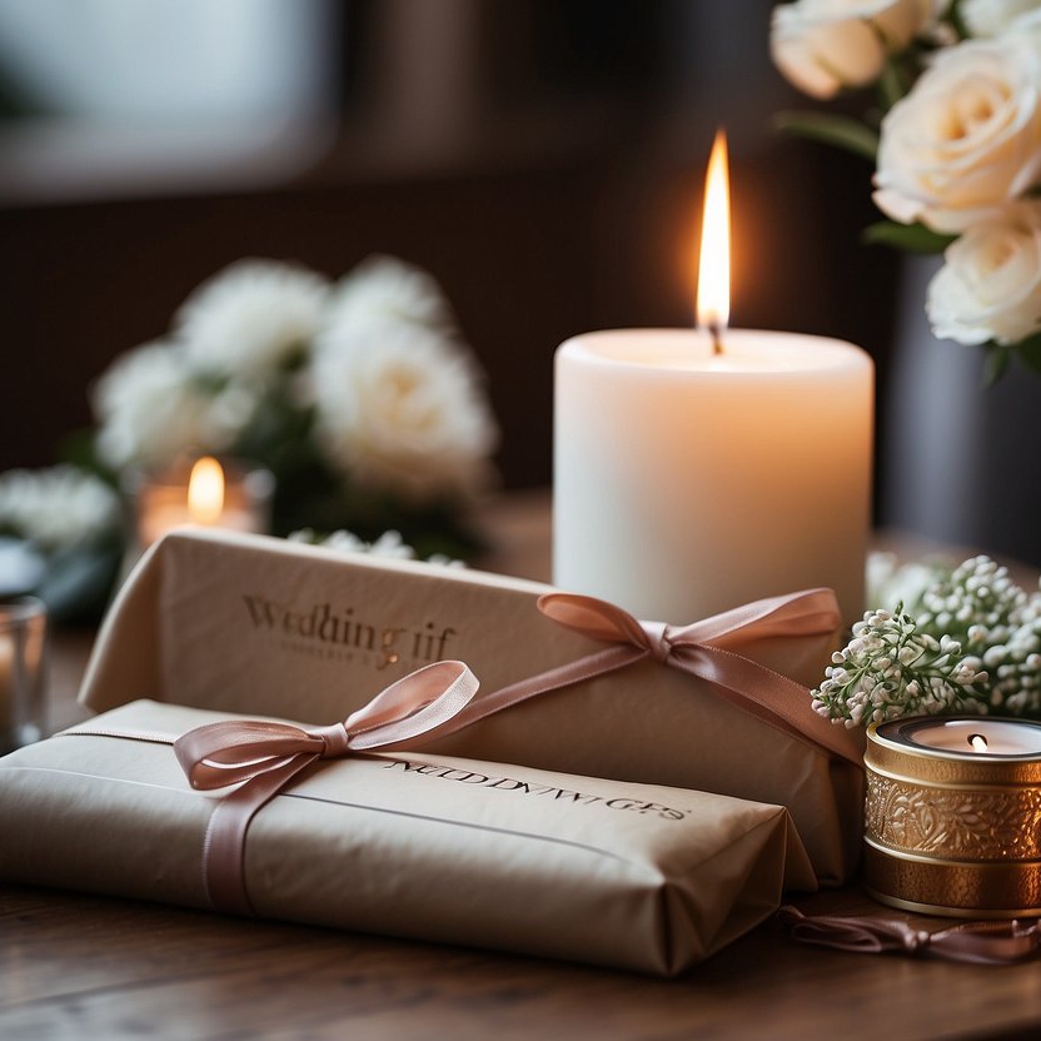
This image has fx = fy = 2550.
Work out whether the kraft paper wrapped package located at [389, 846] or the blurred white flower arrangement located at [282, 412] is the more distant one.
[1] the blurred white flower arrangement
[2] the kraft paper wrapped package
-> [1] the blurred white flower arrangement
